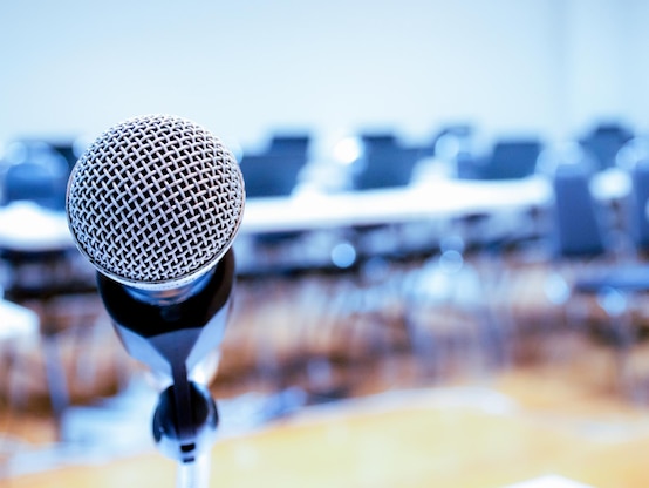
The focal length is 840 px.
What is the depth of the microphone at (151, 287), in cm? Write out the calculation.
Opposite edges: (203, 127), (164, 451)
Actual span parallel to the image plane ≈ 16.4 cm
Apparent span = sqrt((203 - 164)^2 + (451 - 127)^2) = 326 px
Depth = focal length * actual span / apparent span = 840 * 16.4 / 326 = 42.3 cm
